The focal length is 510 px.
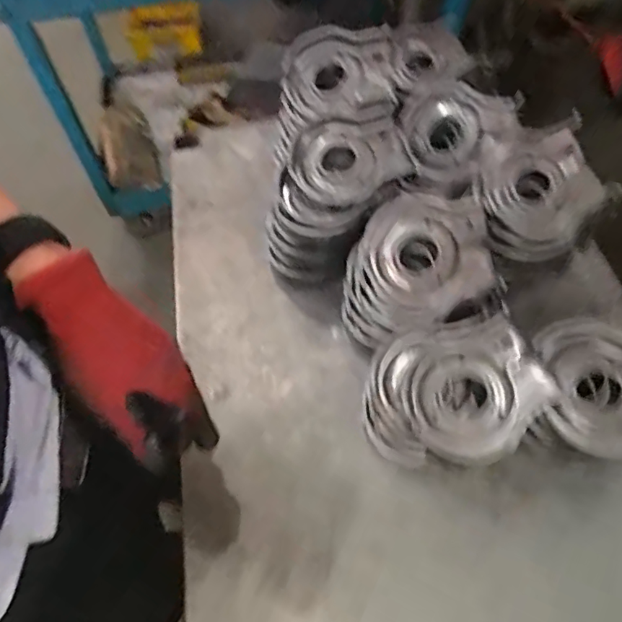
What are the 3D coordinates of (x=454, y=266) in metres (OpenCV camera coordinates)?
(0.140, -0.043, 0.495)

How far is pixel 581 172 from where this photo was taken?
53.7cm

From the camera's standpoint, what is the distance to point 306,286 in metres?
0.590

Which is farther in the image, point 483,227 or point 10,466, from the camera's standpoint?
point 483,227

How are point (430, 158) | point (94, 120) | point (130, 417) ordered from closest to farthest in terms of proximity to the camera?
point (130, 417)
point (430, 158)
point (94, 120)

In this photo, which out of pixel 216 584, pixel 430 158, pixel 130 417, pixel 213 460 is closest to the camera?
pixel 130 417

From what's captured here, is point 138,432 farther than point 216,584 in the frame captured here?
No

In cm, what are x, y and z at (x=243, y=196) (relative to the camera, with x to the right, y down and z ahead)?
(-9.2, -15.6, 69.5)

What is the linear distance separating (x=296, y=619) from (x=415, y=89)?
1.936 ft

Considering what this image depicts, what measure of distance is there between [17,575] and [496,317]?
1.315ft

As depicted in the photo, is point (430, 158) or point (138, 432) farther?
point (430, 158)

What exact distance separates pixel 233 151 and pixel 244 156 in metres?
0.018

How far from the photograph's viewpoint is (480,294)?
47.6cm

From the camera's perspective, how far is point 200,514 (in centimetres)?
45.6

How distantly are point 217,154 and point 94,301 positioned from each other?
17.45 inches

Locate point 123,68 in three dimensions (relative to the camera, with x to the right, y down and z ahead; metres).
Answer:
(-0.649, -0.836, 1.753)

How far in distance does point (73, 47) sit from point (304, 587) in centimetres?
177.5

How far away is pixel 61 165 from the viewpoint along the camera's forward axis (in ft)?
4.207

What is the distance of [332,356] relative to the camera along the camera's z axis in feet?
1.770

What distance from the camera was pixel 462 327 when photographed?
454 mm

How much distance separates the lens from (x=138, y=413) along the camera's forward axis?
35.2 centimetres

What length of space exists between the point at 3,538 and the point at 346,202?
0.405m

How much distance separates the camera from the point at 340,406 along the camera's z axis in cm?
51.2
